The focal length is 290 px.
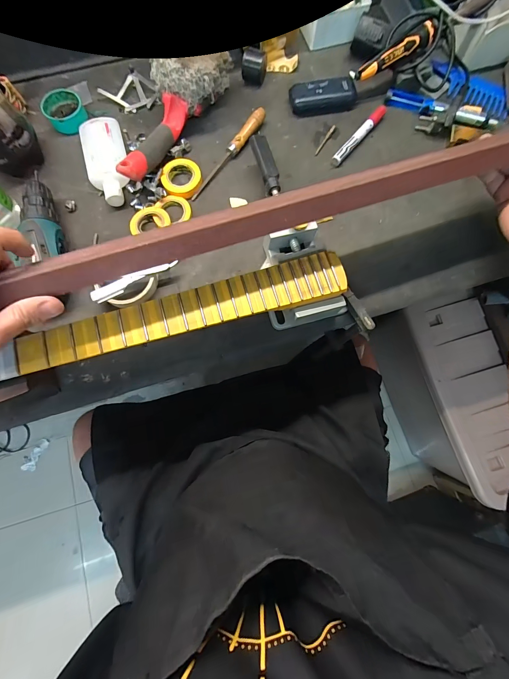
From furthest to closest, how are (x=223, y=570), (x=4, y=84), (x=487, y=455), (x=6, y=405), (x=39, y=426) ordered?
1. (x=39, y=426)
2. (x=487, y=455)
3. (x=4, y=84)
4. (x=6, y=405)
5. (x=223, y=570)

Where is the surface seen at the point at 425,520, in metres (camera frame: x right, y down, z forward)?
(0.517, 0.546, 0.863)

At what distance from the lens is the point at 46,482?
41.12 inches

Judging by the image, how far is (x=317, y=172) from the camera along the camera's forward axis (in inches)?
18.06

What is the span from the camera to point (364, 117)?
0.483 metres

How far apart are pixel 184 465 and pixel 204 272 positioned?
34.4 cm

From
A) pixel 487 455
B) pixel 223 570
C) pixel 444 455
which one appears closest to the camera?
pixel 223 570

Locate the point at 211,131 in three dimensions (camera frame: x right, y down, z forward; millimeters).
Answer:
(-71, -345, 474)

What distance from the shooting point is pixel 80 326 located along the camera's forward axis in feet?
1.090

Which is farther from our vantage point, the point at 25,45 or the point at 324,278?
the point at 25,45

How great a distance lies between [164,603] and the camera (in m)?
0.221

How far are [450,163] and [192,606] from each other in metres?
0.462

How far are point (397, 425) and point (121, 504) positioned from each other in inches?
38.28

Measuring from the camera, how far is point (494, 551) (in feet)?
0.713

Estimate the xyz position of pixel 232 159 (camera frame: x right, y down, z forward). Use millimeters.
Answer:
(-36, -292, 465)

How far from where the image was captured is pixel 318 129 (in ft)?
1.577

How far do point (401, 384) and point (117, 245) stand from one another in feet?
3.435

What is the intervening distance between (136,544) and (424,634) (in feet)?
1.456

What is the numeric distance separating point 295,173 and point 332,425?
43.9 cm

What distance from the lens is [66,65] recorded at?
0.493 m

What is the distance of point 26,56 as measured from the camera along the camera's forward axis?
451 millimetres

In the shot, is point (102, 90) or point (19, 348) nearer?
point (19, 348)

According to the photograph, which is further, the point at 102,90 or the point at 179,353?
the point at 102,90
